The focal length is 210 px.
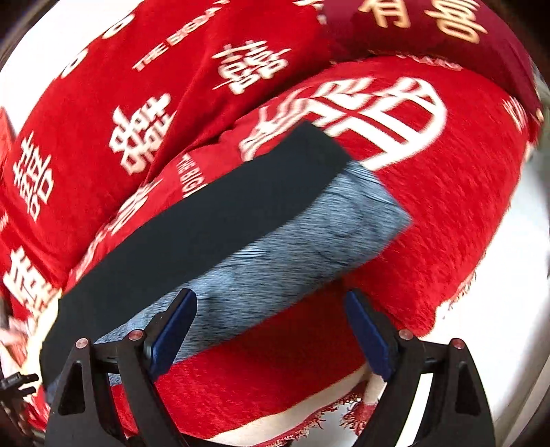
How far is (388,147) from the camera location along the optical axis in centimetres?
16.6

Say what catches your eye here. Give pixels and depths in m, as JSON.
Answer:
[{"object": "pants", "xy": [213, 224], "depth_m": 0.176}, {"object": "red sofa cover", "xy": [447, 213], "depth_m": 0.129}]

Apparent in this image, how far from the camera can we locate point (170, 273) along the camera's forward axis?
16.5 centimetres

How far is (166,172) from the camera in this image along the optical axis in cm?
43.6

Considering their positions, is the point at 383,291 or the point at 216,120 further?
the point at 216,120

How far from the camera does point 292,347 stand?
5.28 inches

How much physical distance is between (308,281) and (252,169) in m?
0.118

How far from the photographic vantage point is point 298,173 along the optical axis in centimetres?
16.8

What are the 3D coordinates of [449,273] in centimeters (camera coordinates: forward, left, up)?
(12.8, -15.0, -3.3)

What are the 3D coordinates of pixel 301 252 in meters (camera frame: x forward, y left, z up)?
(0.142, -0.021, -0.012)

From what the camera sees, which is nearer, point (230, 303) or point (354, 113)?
point (230, 303)

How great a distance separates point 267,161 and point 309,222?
81 mm

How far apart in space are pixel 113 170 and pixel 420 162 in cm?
59.6

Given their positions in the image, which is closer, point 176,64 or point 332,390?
point 332,390

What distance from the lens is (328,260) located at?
0.138 m

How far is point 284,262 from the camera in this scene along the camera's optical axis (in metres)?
0.142

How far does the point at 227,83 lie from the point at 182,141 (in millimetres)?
174

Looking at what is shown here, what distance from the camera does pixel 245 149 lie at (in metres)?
0.317
